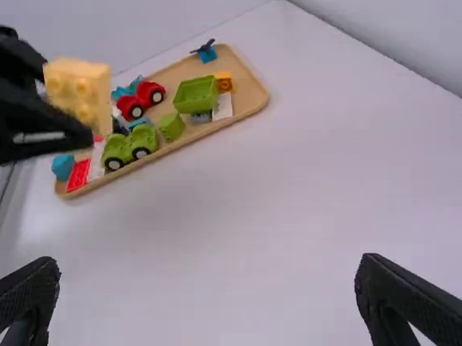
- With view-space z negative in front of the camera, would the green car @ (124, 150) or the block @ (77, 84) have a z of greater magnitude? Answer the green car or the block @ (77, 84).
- the green car
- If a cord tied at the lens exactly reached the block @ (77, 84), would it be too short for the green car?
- yes
